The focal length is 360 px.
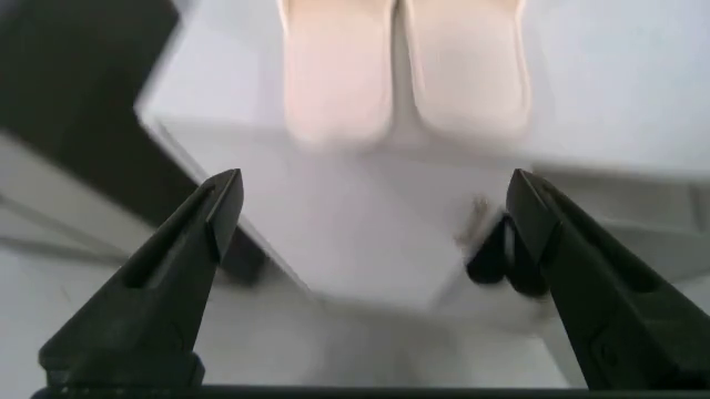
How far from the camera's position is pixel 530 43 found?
30.4 centimetres

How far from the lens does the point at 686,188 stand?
24.1cm

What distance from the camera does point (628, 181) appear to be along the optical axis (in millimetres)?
247

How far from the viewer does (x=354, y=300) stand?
43.1 centimetres

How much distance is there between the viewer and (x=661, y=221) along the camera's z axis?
23.9cm

